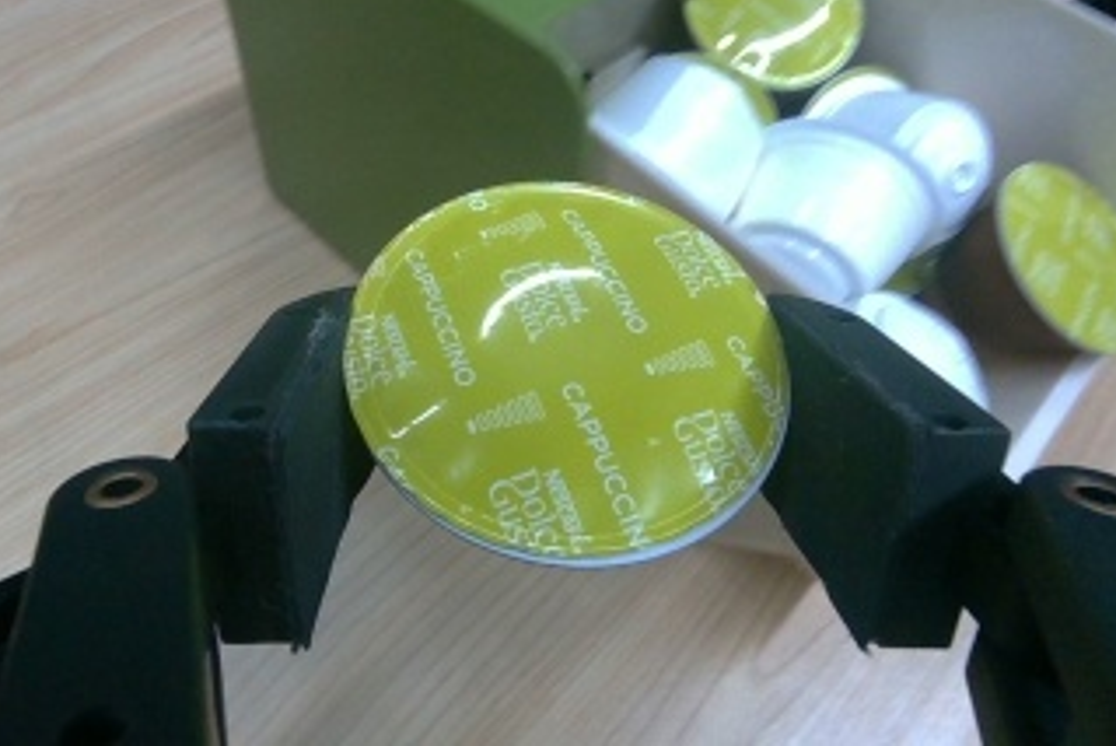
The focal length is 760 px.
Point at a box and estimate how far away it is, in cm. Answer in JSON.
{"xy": [435, 19], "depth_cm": 15.9}
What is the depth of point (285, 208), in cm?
28.6
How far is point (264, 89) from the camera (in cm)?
24.0
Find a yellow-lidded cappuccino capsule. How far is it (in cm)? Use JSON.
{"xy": [568, 369], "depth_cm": 9.3}
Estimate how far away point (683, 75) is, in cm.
18.1
